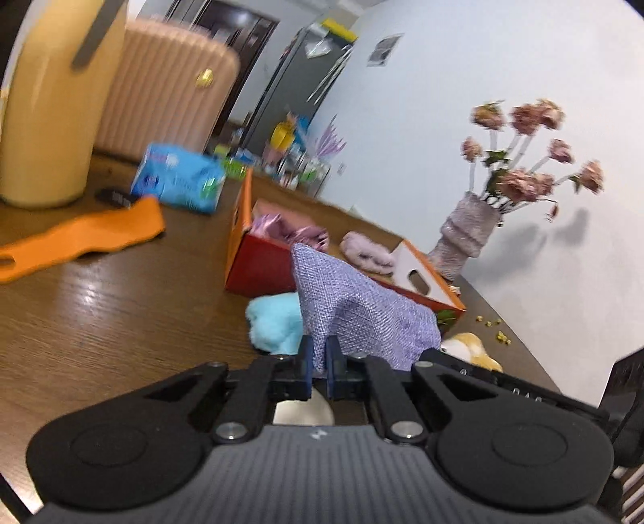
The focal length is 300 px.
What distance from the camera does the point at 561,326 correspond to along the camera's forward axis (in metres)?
0.618

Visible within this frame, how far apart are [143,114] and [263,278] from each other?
1.161 feet

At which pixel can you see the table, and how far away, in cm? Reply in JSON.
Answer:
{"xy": [101, 306], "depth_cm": 19.4}

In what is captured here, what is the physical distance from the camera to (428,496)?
0.038 meters

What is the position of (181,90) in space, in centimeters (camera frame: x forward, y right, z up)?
(37.8, -22.0, 28.3)

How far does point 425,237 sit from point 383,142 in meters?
0.763

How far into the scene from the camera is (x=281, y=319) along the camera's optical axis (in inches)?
10.09

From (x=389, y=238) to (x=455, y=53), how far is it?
1.406m

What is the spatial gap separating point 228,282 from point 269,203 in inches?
8.64

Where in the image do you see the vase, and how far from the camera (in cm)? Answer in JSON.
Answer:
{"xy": [467, 234], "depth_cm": 72.4}

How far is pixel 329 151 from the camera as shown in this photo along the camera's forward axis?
7.423ft

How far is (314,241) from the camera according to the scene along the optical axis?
0.420 meters

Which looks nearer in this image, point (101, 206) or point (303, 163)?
point (101, 206)

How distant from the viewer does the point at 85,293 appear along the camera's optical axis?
0.632ft

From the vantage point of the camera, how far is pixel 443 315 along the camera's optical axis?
0.386 meters

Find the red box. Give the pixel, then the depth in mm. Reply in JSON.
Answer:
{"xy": [262, 266], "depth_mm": 291}

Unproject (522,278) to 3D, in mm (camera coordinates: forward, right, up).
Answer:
(765, 612, -27)

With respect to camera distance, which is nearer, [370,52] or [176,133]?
[176,133]

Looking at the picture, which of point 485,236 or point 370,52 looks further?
point 370,52

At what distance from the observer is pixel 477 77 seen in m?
1.056
